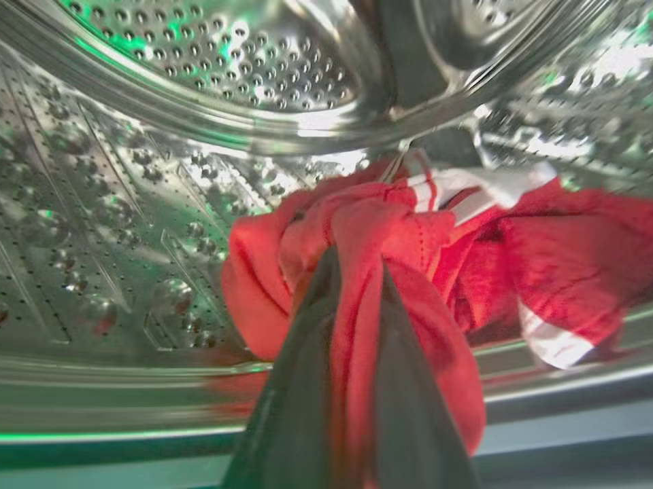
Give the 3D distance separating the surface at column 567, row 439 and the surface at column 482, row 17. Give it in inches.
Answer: 13.0
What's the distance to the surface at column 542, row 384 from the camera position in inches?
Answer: 5.3
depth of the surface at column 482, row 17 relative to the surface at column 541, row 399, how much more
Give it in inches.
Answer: 6.0
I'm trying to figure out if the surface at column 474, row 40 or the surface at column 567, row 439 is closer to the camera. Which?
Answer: surface at column 567, row 439
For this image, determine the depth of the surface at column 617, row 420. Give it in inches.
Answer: 4.6
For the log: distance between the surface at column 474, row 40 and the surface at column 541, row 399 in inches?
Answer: 12.4
